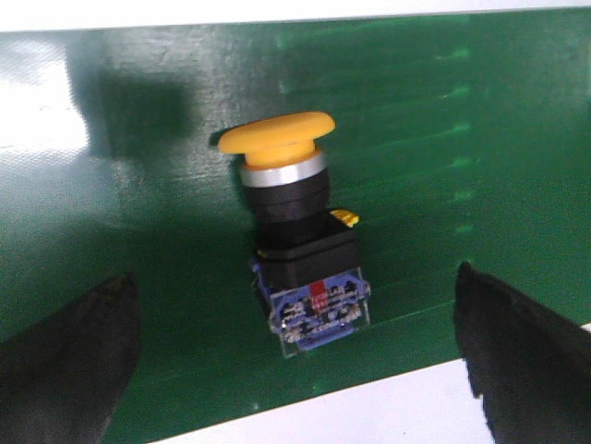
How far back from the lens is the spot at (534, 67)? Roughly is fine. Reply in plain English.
The spot at (534, 67) has a depth from the camera of 22 cm.
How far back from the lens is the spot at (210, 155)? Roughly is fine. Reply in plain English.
The spot at (210, 155) has a depth from the camera of 18 cm.
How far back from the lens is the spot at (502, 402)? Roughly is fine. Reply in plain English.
The spot at (502, 402) has a depth from the camera of 8 cm.
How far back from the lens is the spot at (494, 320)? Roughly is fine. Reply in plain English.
The spot at (494, 320) has a depth from the camera of 9 cm.
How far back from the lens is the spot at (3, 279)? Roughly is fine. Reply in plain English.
The spot at (3, 279) has a depth from the camera of 16 cm.
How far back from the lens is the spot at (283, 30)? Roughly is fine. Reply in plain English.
The spot at (283, 30) has a depth from the camera of 18 cm.
